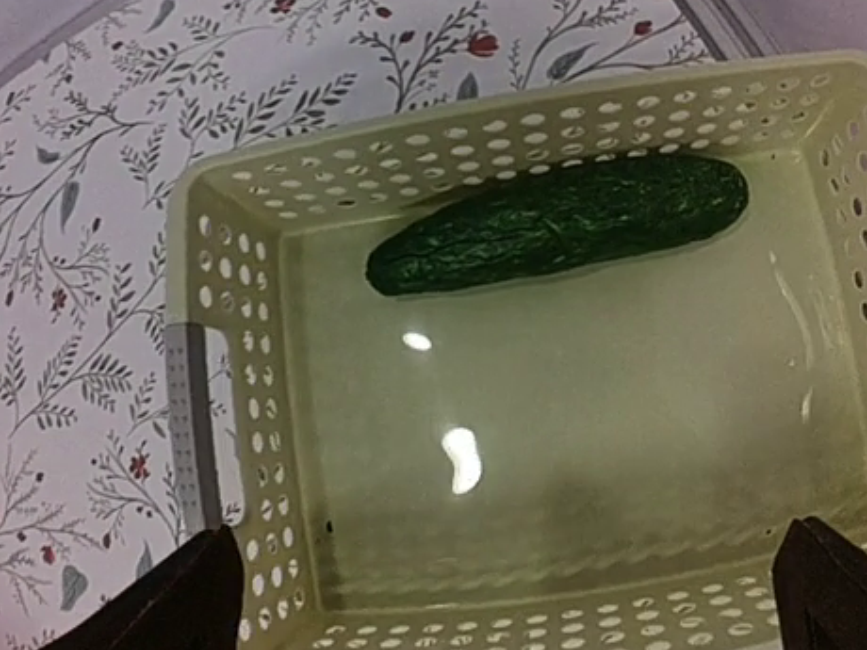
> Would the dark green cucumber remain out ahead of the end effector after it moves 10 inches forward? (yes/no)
no
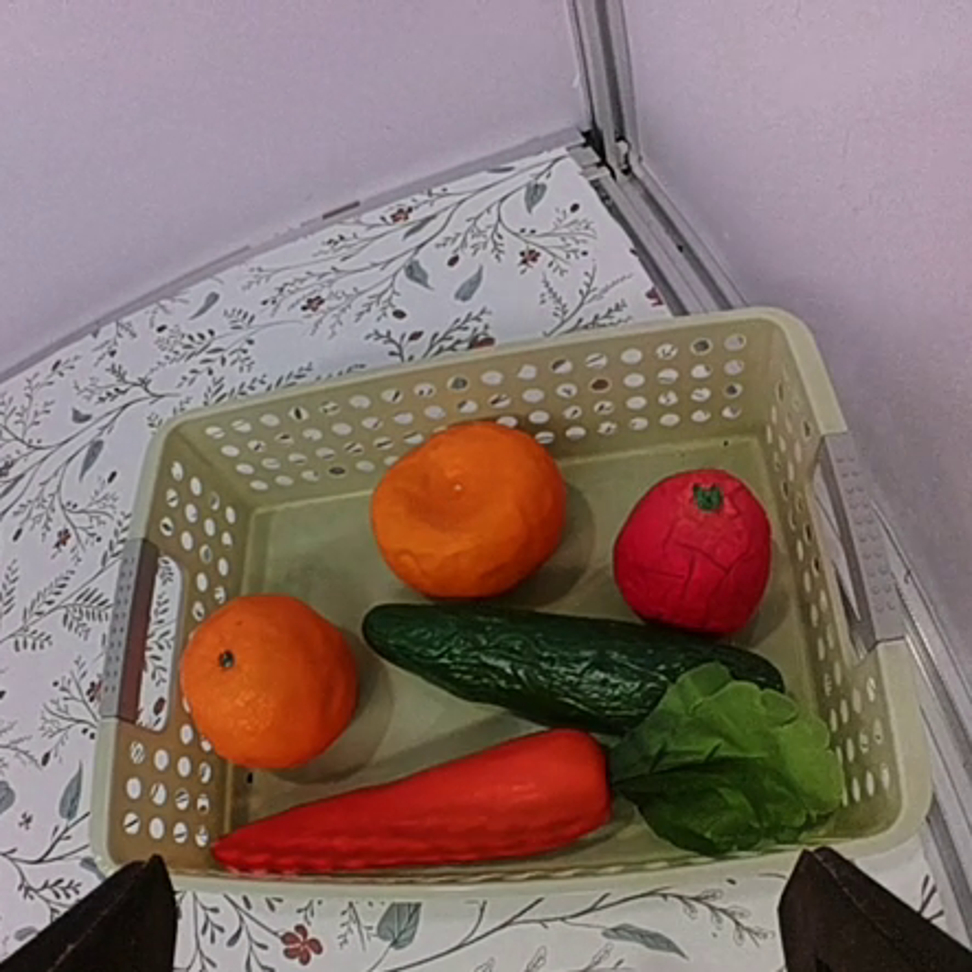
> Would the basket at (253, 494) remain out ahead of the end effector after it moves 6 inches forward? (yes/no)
yes
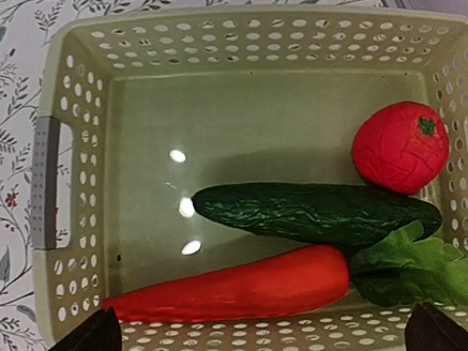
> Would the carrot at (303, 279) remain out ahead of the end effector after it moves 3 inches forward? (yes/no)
yes
